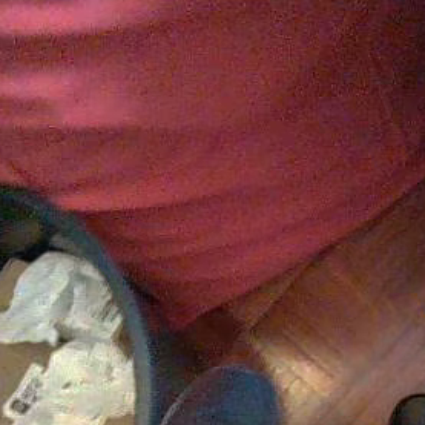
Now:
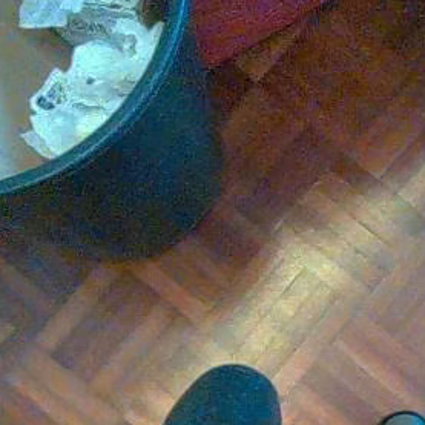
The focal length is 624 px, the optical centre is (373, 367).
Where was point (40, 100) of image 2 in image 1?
[15, 403]
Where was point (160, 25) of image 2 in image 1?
[137, 354]
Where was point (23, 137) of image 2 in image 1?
out of view
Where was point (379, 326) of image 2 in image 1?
out of view
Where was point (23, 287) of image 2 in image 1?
out of view
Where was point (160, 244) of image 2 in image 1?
out of view
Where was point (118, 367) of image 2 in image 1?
out of view
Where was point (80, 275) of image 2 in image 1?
out of view
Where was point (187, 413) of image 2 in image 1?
on the gripper
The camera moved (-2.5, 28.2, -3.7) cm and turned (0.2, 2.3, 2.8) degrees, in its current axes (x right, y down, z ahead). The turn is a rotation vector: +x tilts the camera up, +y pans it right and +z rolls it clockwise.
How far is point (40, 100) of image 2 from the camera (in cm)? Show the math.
Match in image 1: (15, 403)
Lens distortion: small
Without the rotation = (15, 403) rotated by (-0.2, -2.3, -2.8) degrees = (-17, 425)
Disparity in y = 425 − 100 = 325 px
Pixels from centre = 425 − 367 = 58 px
Depth = (focal length × move down − pixels from centre × move ahead) ÷ disparity = (624 × 28.2 − 58 × (-3.7)) ÷ 325 = (17596.8 − (-214.6)) ÷ 325 = 17811.4 ÷ 325 = 54.8 cm
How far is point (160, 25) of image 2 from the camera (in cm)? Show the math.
Match in image 1: (137, 354)
Lens distortion: too large to triangulate
Depth ≈ 50.4 cm
